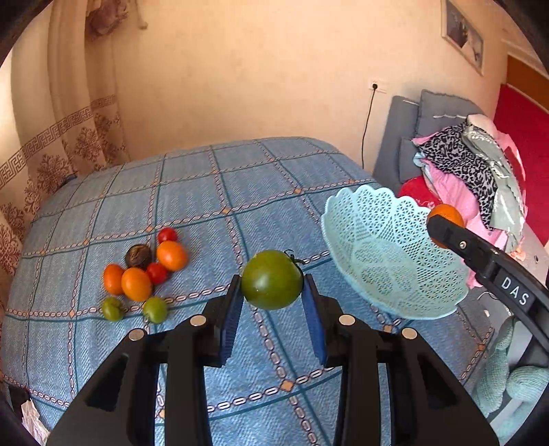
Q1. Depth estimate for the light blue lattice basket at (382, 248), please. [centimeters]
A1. I'd say 27 centimeters.

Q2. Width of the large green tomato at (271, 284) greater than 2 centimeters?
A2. yep

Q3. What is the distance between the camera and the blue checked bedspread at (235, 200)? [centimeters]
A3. Depth: 34 centimeters.

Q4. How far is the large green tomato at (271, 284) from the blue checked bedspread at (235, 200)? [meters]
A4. ~0.26 meters

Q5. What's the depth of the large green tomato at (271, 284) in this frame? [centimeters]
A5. Estimated at 10 centimeters.

